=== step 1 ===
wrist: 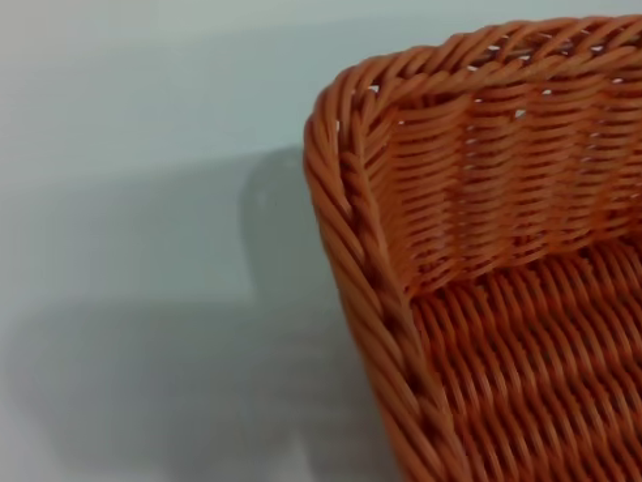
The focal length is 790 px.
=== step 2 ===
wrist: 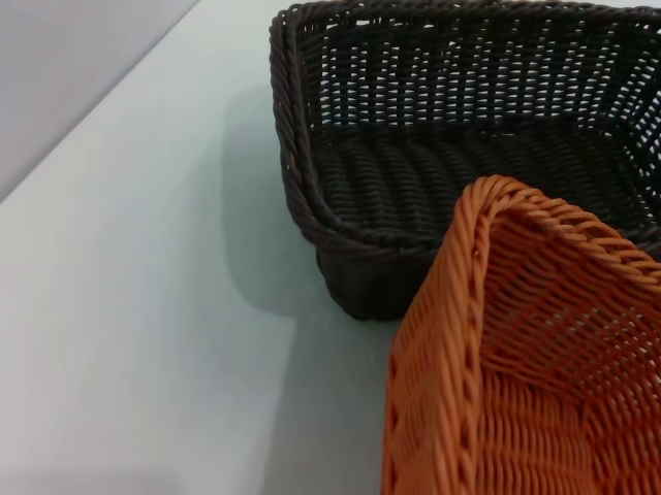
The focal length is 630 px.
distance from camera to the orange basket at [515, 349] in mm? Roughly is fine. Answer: 361 mm
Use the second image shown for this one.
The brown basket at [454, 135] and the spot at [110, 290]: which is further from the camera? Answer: the brown basket at [454, 135]
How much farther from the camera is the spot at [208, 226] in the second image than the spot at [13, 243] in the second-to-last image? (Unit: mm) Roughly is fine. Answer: 127 mm
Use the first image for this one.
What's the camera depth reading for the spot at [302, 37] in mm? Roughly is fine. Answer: 368 mm
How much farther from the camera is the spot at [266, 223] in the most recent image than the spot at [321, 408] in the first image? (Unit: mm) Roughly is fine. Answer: 146 mm
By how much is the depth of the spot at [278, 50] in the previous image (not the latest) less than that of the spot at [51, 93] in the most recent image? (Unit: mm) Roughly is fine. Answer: 75 mm
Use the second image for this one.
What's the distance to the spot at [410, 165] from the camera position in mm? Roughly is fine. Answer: 466 mm
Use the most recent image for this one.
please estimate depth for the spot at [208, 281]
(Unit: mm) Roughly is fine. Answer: 402 mm
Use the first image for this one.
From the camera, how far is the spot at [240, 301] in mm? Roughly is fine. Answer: 304 mm
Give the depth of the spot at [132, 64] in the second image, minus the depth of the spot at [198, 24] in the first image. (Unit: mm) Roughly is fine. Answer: 158 mm
